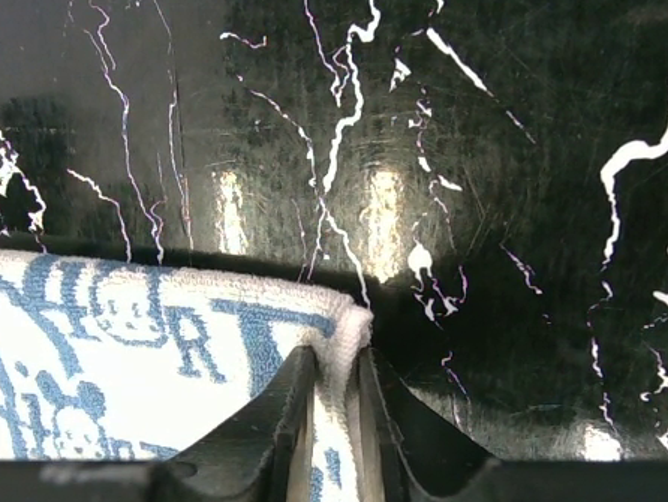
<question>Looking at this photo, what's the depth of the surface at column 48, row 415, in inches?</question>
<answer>8.0 in.</answer>
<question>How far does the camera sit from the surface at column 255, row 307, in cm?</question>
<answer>14.9 cm.</answer>
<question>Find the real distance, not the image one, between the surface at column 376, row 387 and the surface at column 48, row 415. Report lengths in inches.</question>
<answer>5.8 in.</answer>
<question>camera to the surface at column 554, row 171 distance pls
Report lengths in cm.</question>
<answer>12.0 cm.</answer>
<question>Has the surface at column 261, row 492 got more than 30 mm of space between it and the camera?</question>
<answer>Yes.</answer>
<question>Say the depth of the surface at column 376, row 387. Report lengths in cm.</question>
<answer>11.1 cm.</answer>
